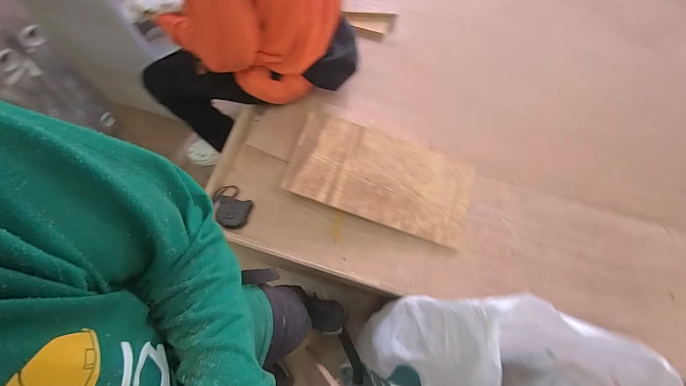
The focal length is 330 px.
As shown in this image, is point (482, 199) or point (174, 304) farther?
point (482, 199)

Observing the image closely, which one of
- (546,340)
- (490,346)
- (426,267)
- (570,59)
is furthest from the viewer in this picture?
(570,59)

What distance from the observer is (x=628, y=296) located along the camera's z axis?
830mm

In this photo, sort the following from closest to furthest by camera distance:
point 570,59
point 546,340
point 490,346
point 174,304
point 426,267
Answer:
point 174,304, point 490,346, point 546,340, point 426,267, point 570,59

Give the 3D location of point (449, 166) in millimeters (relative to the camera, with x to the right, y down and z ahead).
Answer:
(301, -75, 939)

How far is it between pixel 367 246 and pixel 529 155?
0.562m

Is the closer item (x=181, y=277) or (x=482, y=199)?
(x=181, y=277)

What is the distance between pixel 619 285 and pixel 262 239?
929 millimetres

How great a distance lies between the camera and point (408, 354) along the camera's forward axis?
1.920 ft

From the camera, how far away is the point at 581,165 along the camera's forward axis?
38.95 inches

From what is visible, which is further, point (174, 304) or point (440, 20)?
point (440, 20)

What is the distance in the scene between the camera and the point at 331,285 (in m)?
1.266

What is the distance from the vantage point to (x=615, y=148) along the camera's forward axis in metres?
1.021

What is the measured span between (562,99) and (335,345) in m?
1.104

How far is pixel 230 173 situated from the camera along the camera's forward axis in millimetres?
952

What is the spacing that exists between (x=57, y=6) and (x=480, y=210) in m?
1.296

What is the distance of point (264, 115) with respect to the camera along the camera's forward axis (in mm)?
1011

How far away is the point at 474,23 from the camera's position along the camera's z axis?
1.122m

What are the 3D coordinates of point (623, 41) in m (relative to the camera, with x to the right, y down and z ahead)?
(0.980, -0.529, 1.155)

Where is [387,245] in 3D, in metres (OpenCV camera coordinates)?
(0.115, 0.137, 0.860)

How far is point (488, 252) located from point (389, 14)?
83.3cm

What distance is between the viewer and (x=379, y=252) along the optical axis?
2.820ft

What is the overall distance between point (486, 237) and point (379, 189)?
1.027 ft
